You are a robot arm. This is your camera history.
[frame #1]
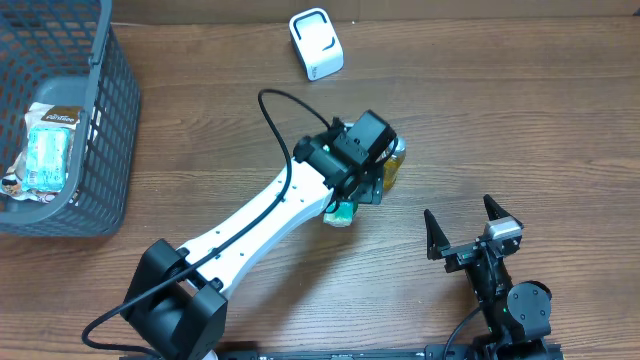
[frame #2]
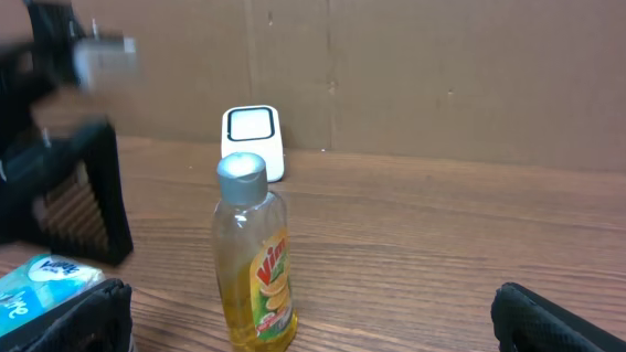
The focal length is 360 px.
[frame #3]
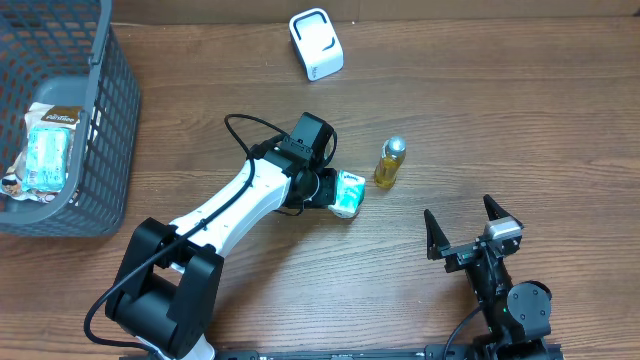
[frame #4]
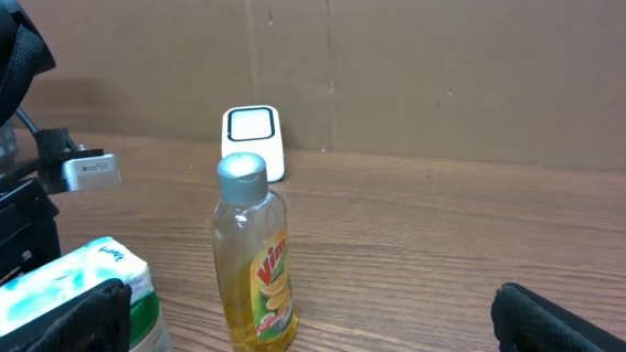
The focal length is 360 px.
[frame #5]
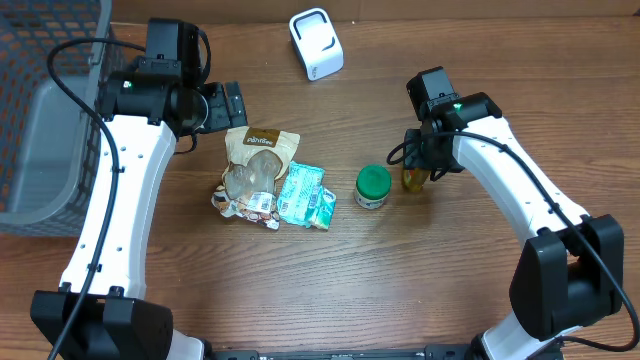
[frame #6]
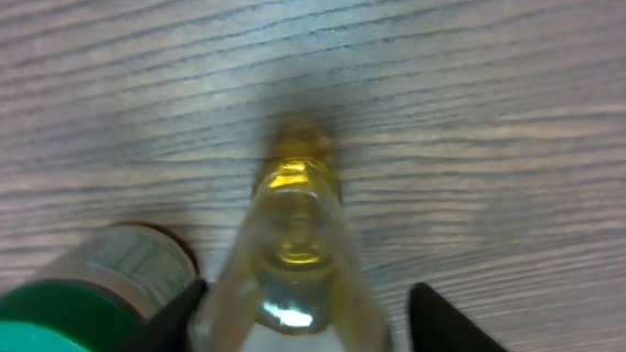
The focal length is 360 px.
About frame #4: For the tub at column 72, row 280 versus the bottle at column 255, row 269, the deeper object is the bottle.
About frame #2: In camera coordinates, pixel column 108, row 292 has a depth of 0.087 m.
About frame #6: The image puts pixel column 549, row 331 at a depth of 0.213 m.
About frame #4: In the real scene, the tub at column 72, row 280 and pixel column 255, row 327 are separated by 0.122 m, point to point.
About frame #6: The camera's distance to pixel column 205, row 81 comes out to 0.176 m.
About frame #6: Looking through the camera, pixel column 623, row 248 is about 0.202 m away.
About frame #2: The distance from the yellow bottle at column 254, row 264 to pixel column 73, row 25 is 0.183 m.
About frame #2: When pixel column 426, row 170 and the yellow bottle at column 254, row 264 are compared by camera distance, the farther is pixel column 426, row 170.
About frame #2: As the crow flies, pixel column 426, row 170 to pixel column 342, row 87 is 0.195 m.
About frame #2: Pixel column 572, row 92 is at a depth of 0.504 m.
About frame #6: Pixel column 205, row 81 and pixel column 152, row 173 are 0.055 m apart.
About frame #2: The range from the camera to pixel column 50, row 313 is 0.074 m.
